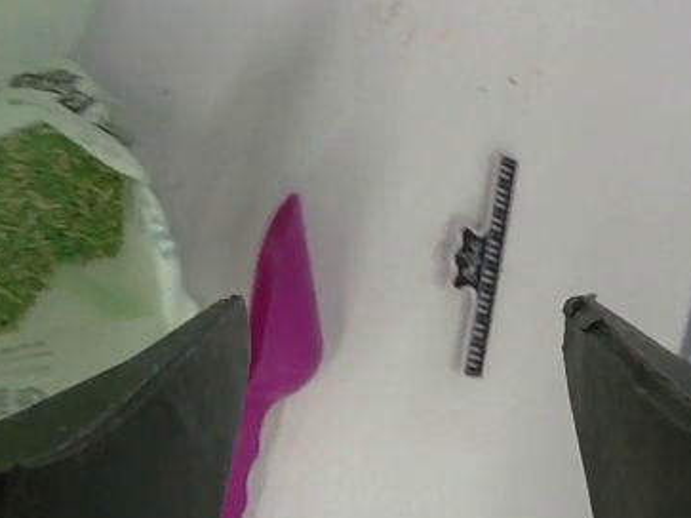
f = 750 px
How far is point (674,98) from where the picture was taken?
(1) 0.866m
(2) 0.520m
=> (2) 0.520m
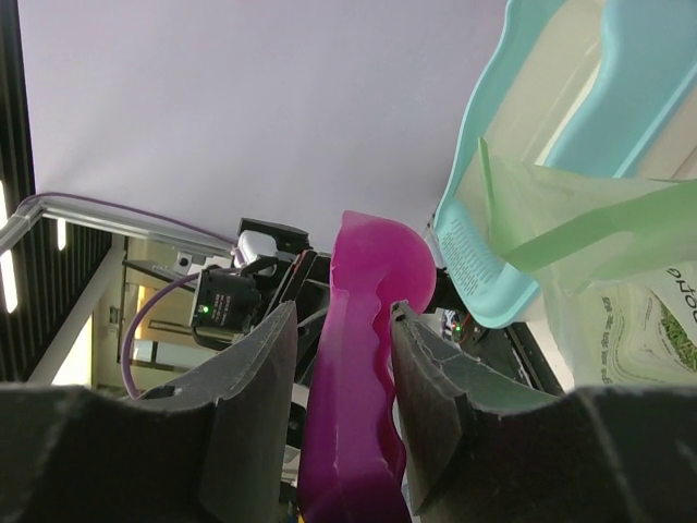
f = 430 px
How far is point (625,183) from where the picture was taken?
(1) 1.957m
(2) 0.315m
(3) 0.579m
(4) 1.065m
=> (2) 0.315m
